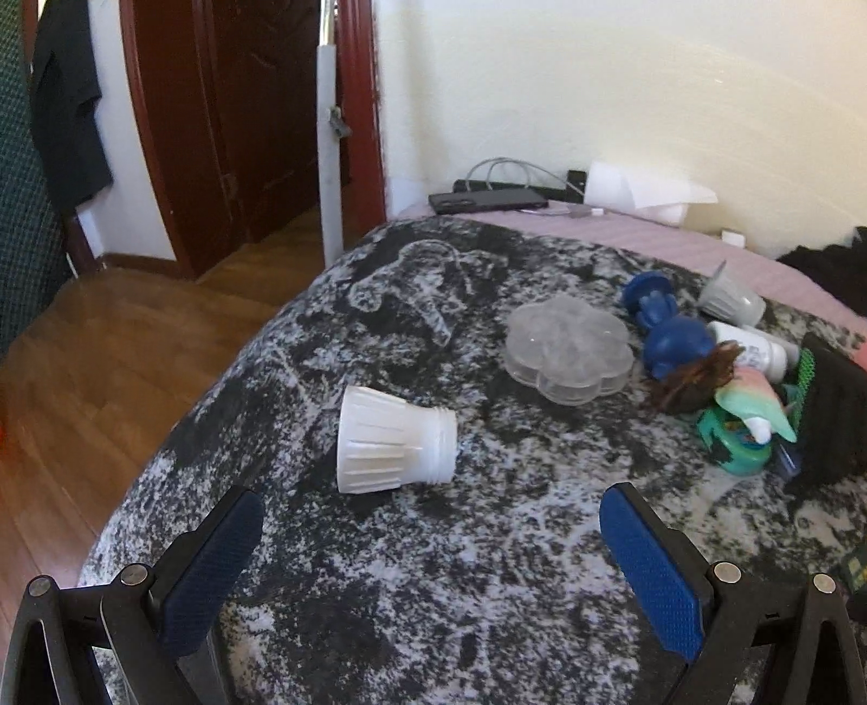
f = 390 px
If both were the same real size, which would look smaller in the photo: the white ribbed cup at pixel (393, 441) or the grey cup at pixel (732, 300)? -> the grey cup
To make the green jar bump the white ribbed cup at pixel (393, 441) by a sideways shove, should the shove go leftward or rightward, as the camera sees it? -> leftward
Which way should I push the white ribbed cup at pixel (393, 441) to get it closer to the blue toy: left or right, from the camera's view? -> right
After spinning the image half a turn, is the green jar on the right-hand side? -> no
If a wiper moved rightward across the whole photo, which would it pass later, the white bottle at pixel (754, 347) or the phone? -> the white bottle
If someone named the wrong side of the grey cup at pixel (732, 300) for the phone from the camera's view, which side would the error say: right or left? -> right
